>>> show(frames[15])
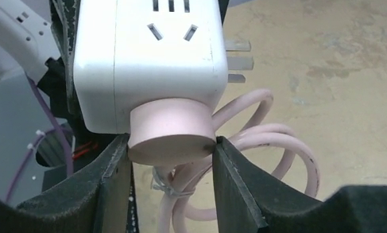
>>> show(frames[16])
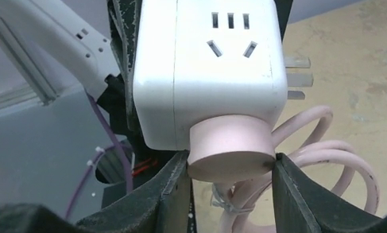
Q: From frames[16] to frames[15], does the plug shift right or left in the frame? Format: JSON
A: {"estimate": "left"}
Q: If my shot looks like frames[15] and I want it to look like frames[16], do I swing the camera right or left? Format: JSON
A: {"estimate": "left"}
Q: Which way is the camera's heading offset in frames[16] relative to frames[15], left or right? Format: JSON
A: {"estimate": "left"}
